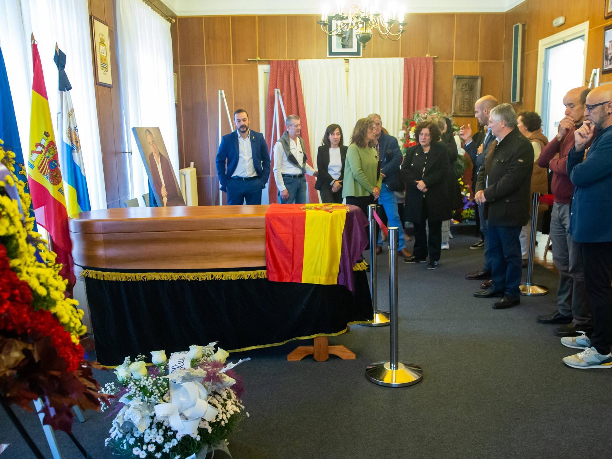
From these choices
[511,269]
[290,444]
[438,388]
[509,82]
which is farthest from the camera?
[509,82]

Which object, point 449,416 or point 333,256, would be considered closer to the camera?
point 449,416

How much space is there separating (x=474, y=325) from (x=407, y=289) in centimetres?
91

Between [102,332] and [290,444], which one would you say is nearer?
[290,444]

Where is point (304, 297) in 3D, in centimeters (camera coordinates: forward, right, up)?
(292, -1, -38)

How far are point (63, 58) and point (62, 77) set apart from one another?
0.41 feet

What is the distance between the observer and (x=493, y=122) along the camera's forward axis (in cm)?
369

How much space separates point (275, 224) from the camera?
9.12 feet

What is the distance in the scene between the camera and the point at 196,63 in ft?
25.1

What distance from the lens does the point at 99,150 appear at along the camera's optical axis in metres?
4.48

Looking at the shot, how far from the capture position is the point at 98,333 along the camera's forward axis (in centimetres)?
283

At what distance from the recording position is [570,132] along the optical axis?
3340 mm

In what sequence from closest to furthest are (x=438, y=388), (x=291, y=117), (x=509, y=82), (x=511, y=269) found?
(x=438, y=388)
(x=511, y=269)
(x=291, y=117)
(x=509, y=82)

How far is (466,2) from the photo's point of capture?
7624 millimetres

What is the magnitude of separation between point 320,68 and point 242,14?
4.49 ft

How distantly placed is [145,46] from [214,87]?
6.30 ft

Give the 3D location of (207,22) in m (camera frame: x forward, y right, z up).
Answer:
(7.54, -1.43, 3.02)

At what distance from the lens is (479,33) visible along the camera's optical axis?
25.3 feet

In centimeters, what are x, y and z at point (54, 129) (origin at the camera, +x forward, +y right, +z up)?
(371, -181, 72)

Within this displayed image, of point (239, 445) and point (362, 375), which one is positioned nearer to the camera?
point (239, 445)

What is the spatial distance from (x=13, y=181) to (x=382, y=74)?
733cm

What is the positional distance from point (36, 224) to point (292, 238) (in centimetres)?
151

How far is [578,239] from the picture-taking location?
8.85ft
